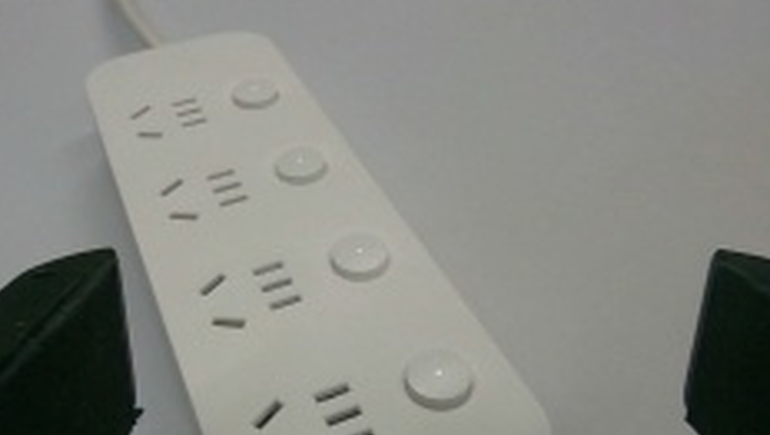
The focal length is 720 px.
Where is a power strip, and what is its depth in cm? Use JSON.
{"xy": [313, 313], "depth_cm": 17.1}
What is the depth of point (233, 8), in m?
0.35
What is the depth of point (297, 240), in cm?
18.8
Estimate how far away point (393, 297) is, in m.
0.17
